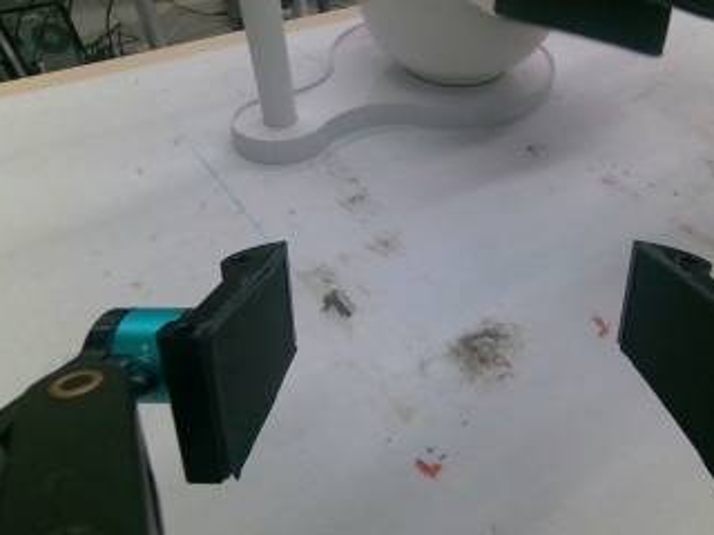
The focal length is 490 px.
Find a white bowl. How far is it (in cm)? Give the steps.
Pixel: (458, 45)
Edges: (375, 42), (541, 42)
Size in pixels = 541 - 375 = 166 px
Actual size ≈ 10.6 cm
Depth = focal length × actual size / size in pixels = 490 × 10.6 / 166 = 31.3 cm
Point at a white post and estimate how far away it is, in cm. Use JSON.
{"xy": [271, 92], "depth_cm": 27.8}
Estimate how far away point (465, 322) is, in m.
0.214
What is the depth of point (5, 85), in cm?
36.3
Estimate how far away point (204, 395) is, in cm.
7.1
